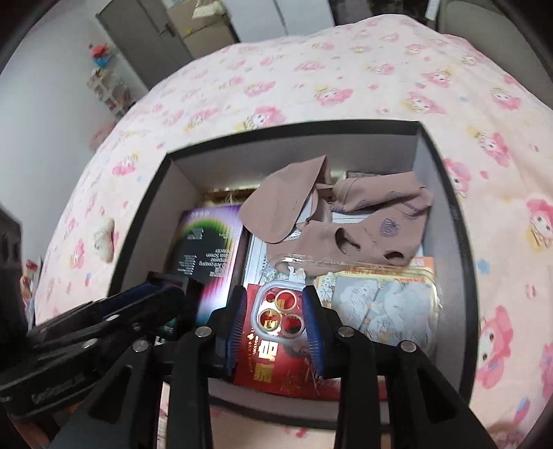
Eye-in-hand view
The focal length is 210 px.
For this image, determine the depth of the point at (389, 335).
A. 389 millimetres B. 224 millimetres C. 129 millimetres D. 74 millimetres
C
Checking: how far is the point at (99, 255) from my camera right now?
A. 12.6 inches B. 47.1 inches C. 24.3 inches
A
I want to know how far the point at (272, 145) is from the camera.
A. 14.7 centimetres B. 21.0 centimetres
B
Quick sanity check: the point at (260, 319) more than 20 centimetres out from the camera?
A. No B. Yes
A
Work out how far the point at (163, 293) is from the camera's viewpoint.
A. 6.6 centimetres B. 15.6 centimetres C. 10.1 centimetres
C
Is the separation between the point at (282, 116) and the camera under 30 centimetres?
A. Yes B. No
B
